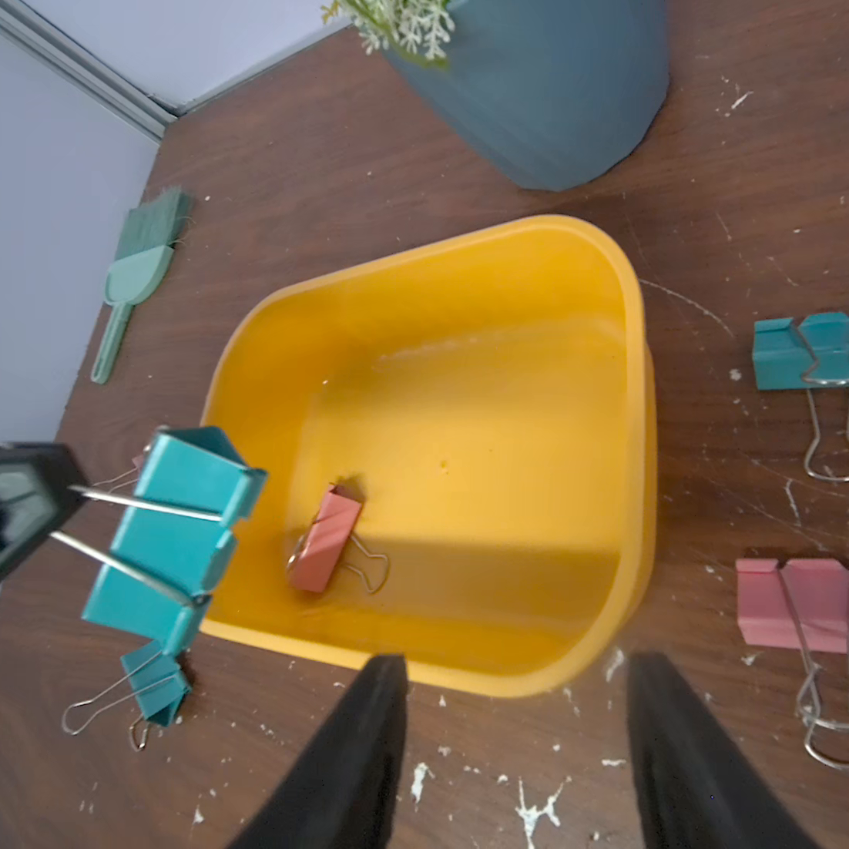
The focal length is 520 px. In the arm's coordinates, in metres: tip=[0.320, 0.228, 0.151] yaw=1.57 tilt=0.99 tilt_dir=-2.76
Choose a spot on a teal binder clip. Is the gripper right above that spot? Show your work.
Teal binder clip: at (176, 534)
Going straight down, the gripper lands at: (666, 668)
Gap right in the image ~ -0.087 m
Gap up in the image ~ 0.029 m
Image right, in the arm's axes = (cos(yaw), sin(yaw)) = (cos(1.57), sin(1.57)) = (0.001, 1.000)
Image up, in the arm's axes = (-sin(yaw), cos(yaw)) = (-1.000, 0.001)
Move = gap right * image right + gap up * image up = -0.087 * (0.001, 1.000) + 0.029 * (-1.000, 0.001) = (-0.029, -0.087) m
New position = tip + move = (0.320, 0.228) + (-0.029, -0.087) = (0.291, 0.141) m
Length of the move = sqrt((-0.029)**2 + (-0.087)**2) = 0.092 m
Lined up (within 0.02 m)? 0.092 >= 0.02, so no
